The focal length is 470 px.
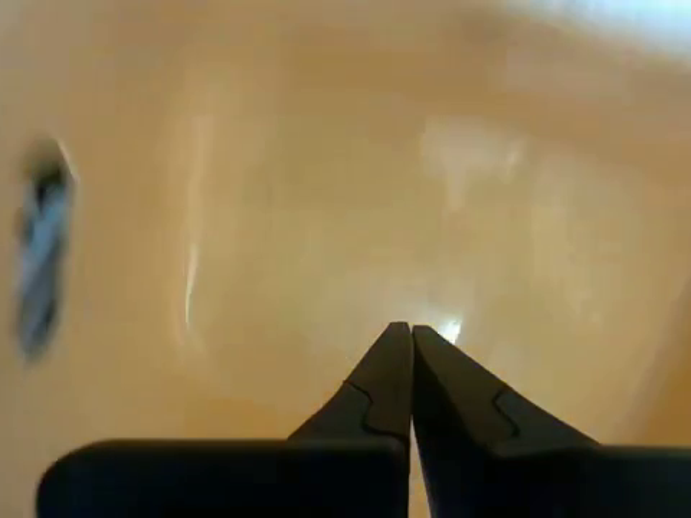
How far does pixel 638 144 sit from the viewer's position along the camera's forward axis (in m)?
0.148

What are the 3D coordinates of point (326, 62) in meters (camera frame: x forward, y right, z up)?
(0.151, -0.006, 0.064)

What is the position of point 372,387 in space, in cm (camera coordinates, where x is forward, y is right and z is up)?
(7.2, 0.4, -2.0)

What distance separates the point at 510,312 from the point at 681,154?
0.077 m

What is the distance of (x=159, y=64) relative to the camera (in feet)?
0.515

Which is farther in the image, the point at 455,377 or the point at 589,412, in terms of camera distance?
the point at 589,412

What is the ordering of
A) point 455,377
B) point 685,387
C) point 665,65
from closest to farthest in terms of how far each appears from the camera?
point 455,377 < point 665,65 < point 685,387

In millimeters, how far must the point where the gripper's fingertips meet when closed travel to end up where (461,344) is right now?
65

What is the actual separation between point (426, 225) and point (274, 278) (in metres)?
0.058

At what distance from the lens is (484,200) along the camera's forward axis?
0.157m

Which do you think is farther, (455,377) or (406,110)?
(406,110)

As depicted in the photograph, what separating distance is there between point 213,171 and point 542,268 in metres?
0.120

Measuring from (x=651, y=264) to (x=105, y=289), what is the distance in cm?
19.8

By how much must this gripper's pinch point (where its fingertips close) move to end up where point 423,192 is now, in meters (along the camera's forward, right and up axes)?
(0.050, 0.010, 0.042)

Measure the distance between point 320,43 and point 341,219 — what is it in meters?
0.057

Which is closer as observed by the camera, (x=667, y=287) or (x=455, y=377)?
(x=455, y=377)

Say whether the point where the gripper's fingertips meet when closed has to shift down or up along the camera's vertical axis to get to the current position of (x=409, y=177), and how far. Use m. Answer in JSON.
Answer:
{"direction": "up", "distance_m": 0.047}

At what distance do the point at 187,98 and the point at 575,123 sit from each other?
0.130 m

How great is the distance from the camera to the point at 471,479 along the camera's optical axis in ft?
0.201

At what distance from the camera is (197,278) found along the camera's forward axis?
0.570 ft

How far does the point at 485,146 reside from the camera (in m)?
0.153

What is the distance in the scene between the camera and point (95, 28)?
0.505ft

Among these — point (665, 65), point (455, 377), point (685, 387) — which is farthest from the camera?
point (685, 387)

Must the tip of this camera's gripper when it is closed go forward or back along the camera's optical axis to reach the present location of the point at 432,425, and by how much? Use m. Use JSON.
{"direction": "back", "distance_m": 0.027}

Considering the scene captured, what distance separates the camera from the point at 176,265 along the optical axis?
17.4cm

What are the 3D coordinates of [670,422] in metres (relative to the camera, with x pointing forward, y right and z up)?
(0.163, 0.120, -0.060)

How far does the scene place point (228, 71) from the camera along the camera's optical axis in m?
0.156
